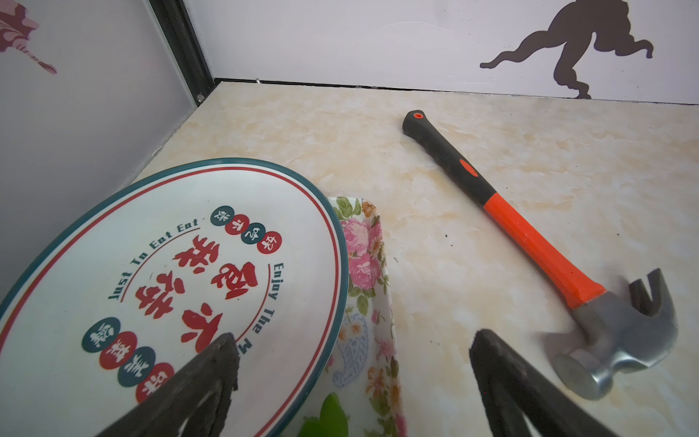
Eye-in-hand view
Input: How far must the arm move sideways so the gripper is aligned with the floral tray seen at column 369, row 264 in mm? Use a full sentence.
Output: The arm's lateral step to align the jaws with the floral tray seen at column 369, row 264 is 13 millimeters right.
Input: Ignoring left-right and up-down, how far ahead of the fingers along the gripper's axis is the floral tray seen at column 369, row 264 in mm? Use a full sentence.
Output: Moving straight along its axis, the tool tip reaches the level of the floral tray seen at column 369, row 264 after 84 millimeters.
